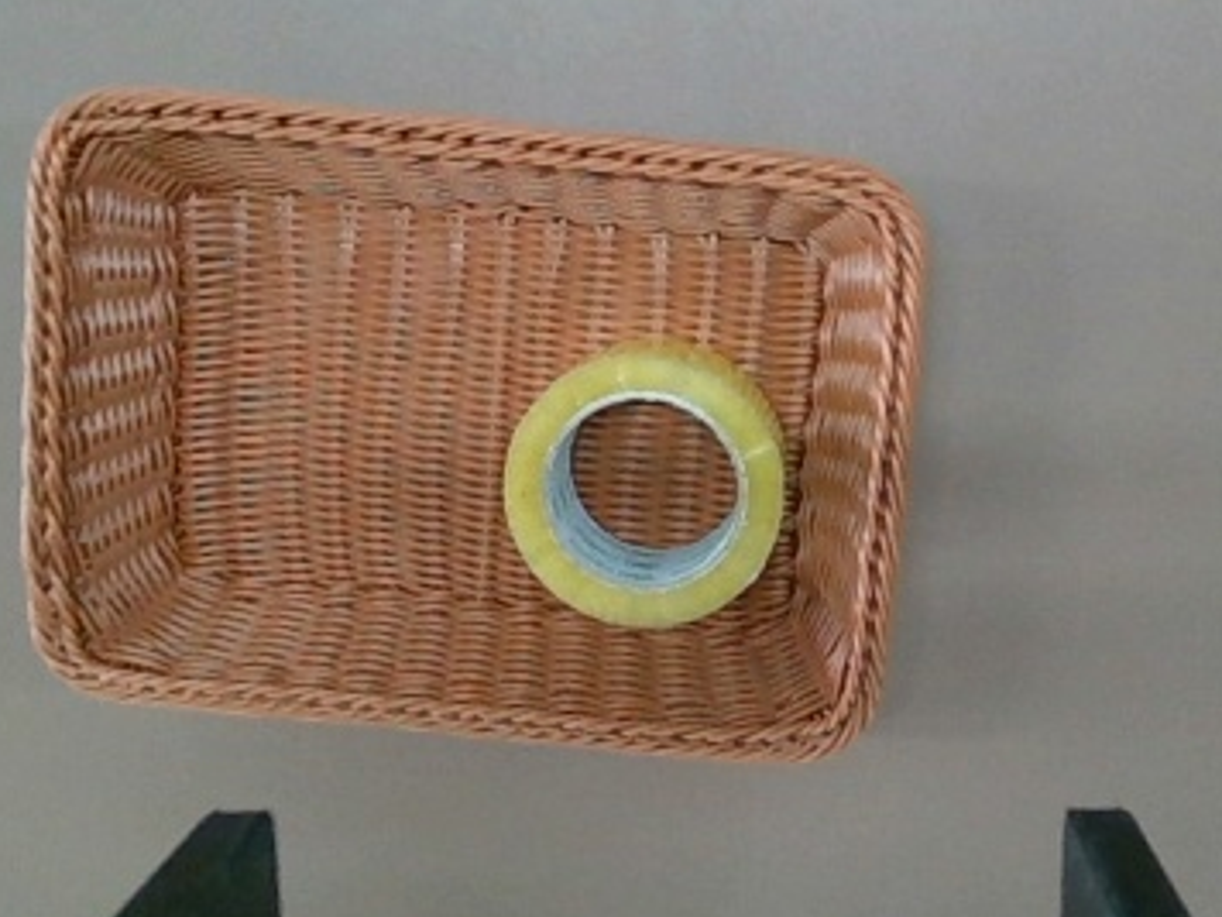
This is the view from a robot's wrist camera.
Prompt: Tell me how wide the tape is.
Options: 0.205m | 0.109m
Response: 0.109m

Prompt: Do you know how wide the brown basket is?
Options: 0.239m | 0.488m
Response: 0.239m

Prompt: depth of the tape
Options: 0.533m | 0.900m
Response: 0.533m

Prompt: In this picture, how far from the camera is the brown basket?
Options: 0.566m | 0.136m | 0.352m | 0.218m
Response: 0.566m

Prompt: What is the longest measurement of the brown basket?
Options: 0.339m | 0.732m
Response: 0.339m

